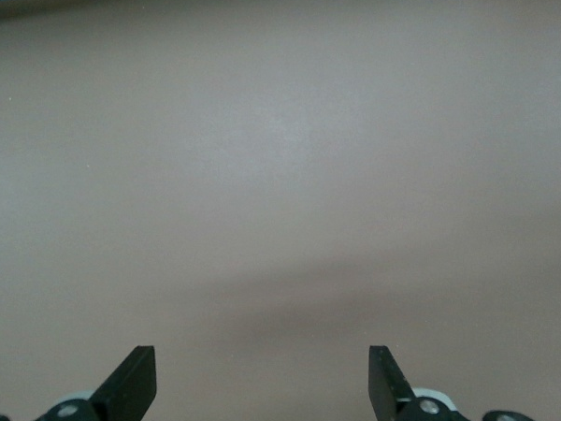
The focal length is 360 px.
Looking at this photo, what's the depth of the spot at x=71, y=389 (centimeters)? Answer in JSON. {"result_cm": 64.4}
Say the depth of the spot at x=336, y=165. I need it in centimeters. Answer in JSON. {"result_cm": 60.4}
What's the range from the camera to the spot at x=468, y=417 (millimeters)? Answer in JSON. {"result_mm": 620}
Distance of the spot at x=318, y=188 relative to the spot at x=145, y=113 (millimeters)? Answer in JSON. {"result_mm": 315}
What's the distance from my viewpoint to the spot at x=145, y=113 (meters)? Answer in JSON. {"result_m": 0.608}
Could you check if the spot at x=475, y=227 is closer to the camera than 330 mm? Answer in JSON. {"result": false}
